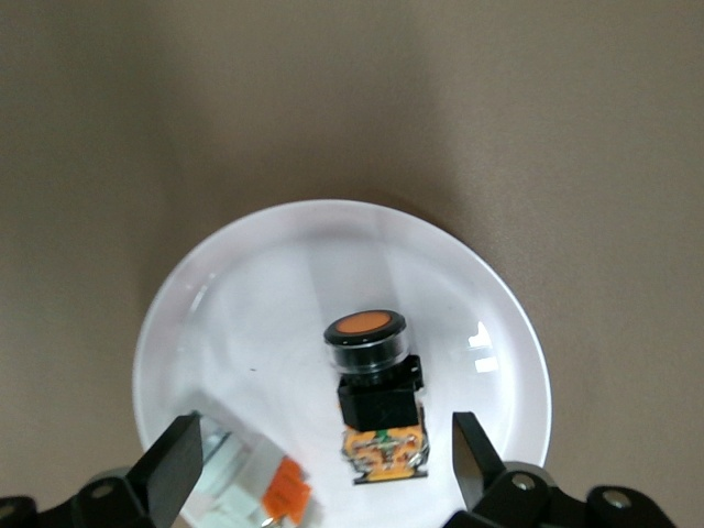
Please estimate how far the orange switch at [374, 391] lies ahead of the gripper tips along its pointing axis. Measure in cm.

0.8 centimetres

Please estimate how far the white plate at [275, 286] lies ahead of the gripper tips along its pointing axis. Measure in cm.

3.6 centimetres

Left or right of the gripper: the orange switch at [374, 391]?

right

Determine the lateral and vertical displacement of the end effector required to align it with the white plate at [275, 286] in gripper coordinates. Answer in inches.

left by 1.0 inches and up by 1.8 inches

